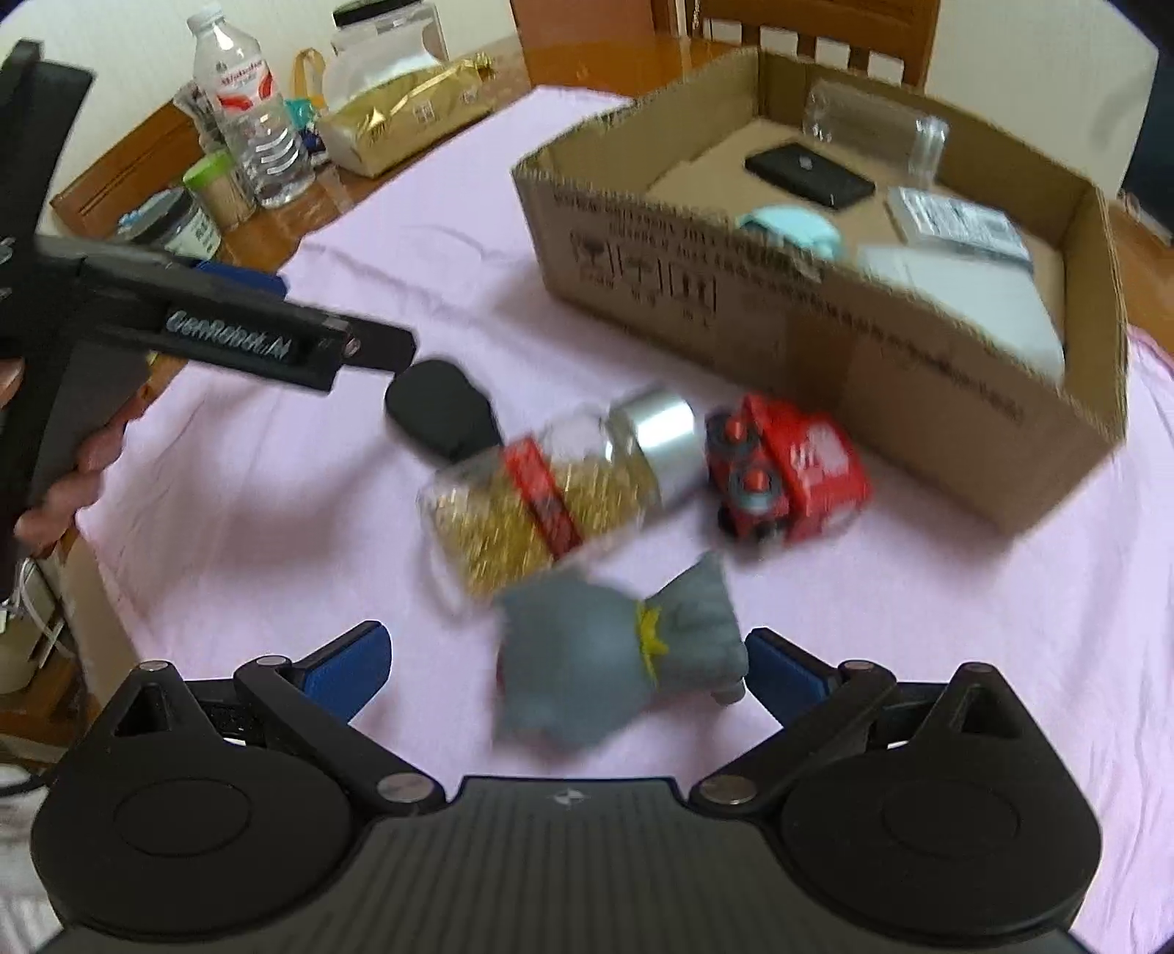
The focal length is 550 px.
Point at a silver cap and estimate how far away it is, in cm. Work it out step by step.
Location: (664, 443)
Edge pixels: (638, 395), (696, 489)
Apparent size = sqrt((696 - 638)^2 + (489 - 395)^2) = 110 px
True size ≈ 3.6 cm
Distance = focal length * true size / apparent size = 550 * 3.6 / 110 = 18.0 cm
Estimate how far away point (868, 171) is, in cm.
26.5
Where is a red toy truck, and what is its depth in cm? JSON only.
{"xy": [793, 470], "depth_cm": 17.0}
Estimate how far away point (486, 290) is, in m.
0.274
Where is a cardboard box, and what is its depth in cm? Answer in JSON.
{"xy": [807, 315], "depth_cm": 16.3}
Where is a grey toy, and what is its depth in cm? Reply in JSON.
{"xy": [624, 660], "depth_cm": 13.4}
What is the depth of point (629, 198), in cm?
17.3
